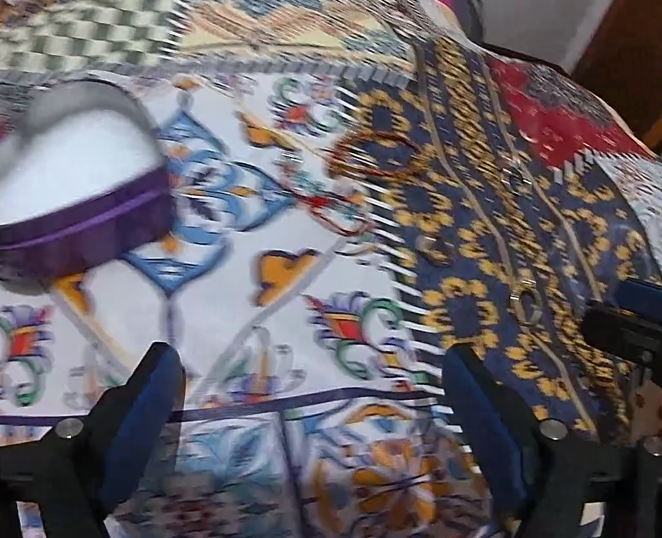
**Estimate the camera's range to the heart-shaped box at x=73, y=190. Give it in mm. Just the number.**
129

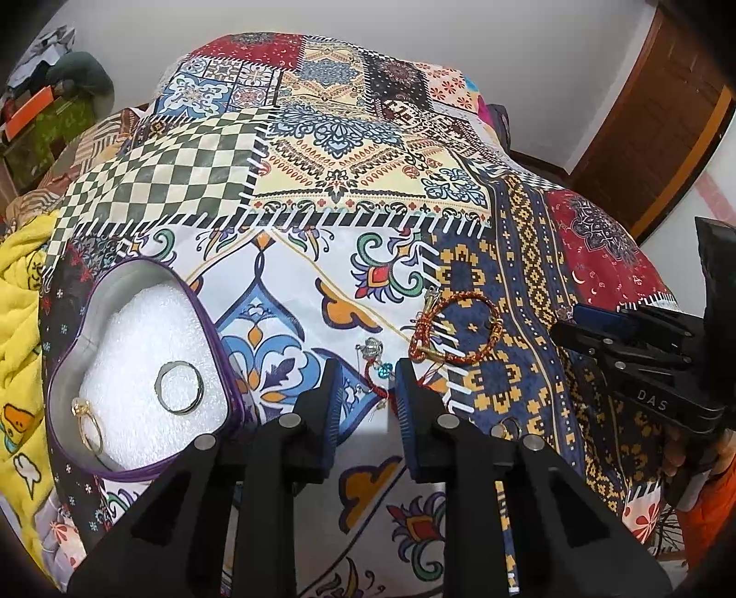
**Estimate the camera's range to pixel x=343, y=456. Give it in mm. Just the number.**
105

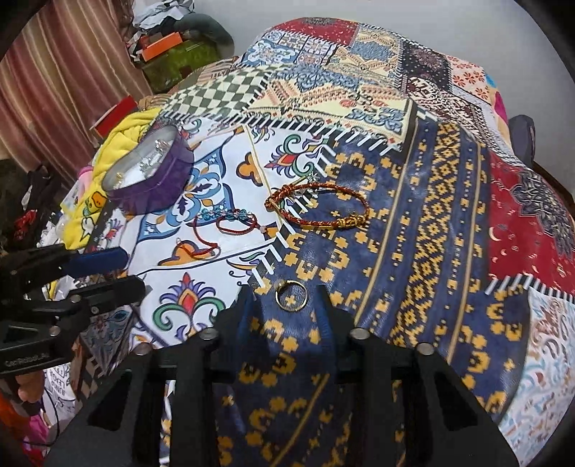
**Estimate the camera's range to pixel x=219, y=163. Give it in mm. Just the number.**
189

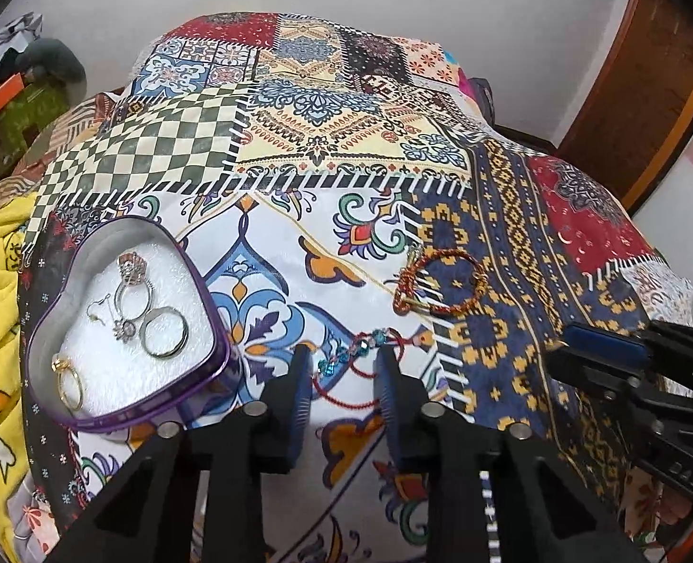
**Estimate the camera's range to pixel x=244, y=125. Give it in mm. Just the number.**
181

